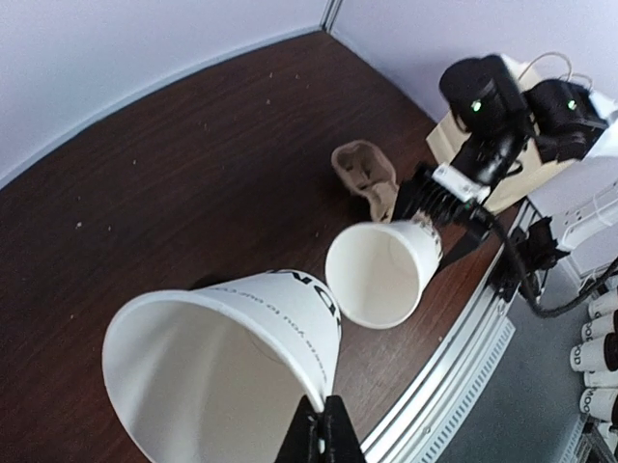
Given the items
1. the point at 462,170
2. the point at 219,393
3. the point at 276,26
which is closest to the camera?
the point at 219,393

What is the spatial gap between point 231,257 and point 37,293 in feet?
1.029

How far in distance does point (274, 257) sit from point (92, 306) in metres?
0.283

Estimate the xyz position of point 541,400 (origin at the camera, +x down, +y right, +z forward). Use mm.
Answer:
(332, 466, 510)

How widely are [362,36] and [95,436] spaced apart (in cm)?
102.6

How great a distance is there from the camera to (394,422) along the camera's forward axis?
1.411ft

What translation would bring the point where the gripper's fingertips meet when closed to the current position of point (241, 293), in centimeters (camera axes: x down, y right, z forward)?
(-3.6, -2.5, 0.7)

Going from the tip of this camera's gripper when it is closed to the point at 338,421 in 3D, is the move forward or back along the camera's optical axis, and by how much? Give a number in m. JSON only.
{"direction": "back", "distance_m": 0.018}

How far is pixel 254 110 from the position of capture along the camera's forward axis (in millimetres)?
581

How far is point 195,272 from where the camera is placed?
0.441 meters

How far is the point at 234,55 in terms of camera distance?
0.632m

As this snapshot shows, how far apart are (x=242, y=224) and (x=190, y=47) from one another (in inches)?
15.97

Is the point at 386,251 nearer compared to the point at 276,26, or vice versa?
the point at 386,251

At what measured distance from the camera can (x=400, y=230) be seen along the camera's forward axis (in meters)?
0.253

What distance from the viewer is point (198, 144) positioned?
20.48 inches

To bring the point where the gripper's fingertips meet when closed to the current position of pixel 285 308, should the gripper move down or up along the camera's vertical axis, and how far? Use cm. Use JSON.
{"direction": "up", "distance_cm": 3.1}

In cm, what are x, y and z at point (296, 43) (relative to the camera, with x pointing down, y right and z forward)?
(-48.9, -5.0, 70.4)

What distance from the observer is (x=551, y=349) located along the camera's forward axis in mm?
565

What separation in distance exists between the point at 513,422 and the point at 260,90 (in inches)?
32.55

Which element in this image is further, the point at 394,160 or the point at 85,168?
the point at 394,160

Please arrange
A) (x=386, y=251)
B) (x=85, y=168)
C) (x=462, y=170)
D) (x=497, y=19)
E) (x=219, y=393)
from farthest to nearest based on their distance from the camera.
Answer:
1. (x=497, y=19)
2. (x=85, y=168)
3. (x=462, y=170)
4. (x=386, y=251)
5. (x=219, y=393)

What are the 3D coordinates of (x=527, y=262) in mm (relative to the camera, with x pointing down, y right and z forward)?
(43, 415, 549)

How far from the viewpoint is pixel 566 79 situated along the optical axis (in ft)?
1.563

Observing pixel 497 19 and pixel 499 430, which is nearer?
pixel 499 430

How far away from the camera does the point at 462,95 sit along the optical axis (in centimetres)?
24.9

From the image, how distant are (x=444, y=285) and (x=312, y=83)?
1.631 ft

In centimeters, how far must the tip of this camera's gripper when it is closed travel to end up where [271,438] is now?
4.3
